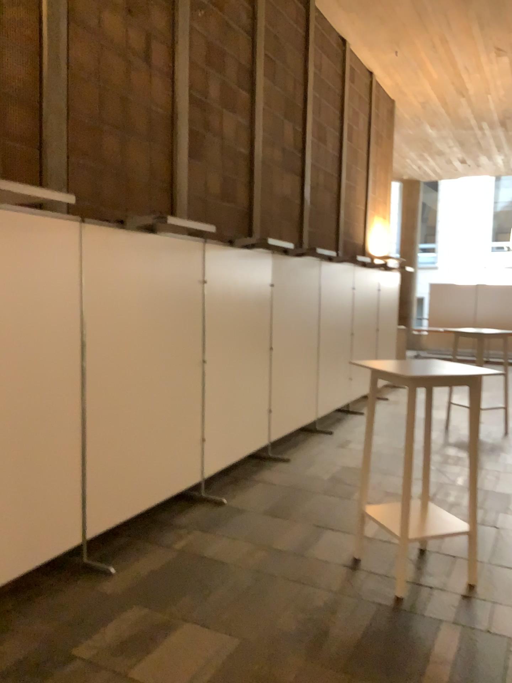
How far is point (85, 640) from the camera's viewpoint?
2559 mm

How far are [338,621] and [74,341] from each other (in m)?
1.96

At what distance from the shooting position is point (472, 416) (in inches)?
120

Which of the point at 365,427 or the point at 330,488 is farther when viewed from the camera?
the point at 330,488

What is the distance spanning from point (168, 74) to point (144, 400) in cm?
234

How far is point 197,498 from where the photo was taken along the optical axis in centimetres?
429

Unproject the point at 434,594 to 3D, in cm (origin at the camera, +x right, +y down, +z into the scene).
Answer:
(94, 137, 301)

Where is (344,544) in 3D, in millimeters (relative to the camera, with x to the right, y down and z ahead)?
(550, 1298, 3541)

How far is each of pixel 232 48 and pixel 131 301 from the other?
2.65 metres

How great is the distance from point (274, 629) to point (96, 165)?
2784 mm

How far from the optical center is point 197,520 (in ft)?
12.9

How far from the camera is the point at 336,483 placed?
15.3 feet

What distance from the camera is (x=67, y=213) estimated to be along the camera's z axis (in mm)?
3070

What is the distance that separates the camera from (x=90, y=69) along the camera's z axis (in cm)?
347

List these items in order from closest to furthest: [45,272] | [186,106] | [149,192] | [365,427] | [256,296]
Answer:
[45,272], [365,427], [149,192], [186,106], [256,296]

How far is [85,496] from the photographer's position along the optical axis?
10.6ft

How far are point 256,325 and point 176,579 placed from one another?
2.34 metres

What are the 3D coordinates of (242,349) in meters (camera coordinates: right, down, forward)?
(-0.10, 0.13, 4.78)

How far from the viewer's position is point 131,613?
2.77 meters

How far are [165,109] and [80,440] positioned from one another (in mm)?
2425

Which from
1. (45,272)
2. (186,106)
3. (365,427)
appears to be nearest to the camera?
(45,272)

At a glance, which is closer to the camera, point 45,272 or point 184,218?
point 45,272

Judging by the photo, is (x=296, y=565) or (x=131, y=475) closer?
(x=296, y=565)
